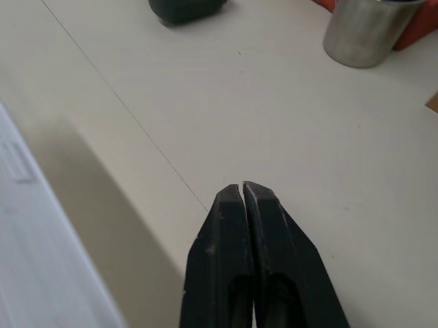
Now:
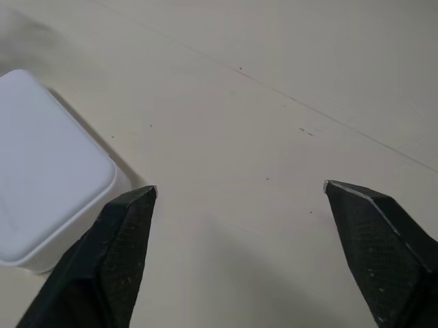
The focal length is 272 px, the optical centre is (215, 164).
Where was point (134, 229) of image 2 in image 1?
on the gripper
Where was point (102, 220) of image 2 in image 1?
on the gripper
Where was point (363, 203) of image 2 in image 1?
on the gripper
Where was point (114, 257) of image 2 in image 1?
on the gripper
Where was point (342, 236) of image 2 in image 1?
on the gripper
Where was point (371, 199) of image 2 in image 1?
on the gripper
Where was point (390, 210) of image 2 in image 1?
on the gripper
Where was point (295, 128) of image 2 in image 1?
out of view
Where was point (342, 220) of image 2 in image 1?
on the gripper
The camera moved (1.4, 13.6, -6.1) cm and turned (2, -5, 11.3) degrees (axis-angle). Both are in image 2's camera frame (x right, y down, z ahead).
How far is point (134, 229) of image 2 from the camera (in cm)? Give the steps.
Match in image 1: it moves with the camera, so can't triangulate
Depth by eye: about 7.5 cm
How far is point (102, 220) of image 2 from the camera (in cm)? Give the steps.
Match in image 1: it moves with the camera, so can't triangulate
Depth by eye: about 6.8 cm
